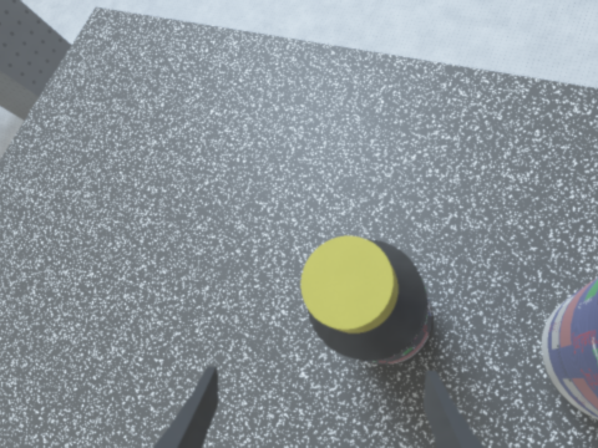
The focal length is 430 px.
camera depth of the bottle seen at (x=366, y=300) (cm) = 13.2
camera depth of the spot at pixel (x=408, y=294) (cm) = 14.8
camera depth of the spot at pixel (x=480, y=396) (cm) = 19.8
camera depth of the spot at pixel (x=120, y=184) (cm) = 31.5
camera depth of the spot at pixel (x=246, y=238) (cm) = 26.7
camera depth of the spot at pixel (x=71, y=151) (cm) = 34.3
